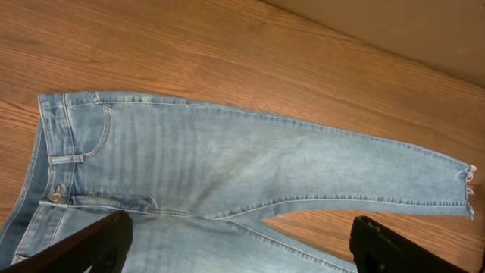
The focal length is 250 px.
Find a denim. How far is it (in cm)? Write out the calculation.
Pixel: (208, 167)
Endpoints: (26, 179), (466, 192)
Span in pixels = sqrt((466 - 26)^2 + (192 - 179)^2) = 440 px
Actual span ≈ 91.0 cm
Depth = focal length * actual span / span in pixels = 250 * 91.0 / 440 = 51.7 cm
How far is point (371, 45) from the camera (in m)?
0.59
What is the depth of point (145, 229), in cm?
43.7
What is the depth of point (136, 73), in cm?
47.9
